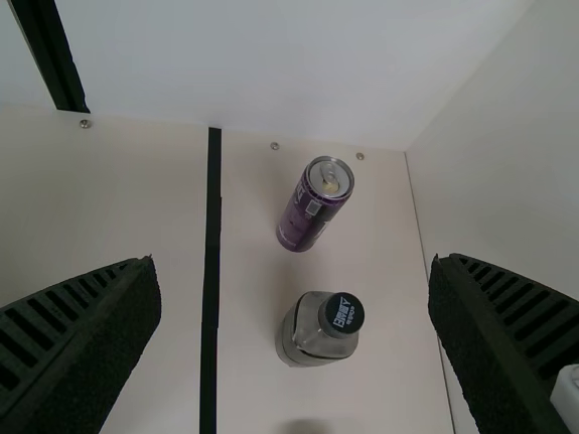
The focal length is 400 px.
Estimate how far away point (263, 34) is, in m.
0.45
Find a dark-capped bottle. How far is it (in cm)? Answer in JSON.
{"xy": [321, 330], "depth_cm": 36.6}
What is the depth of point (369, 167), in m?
0.64
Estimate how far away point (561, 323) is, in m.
0.08
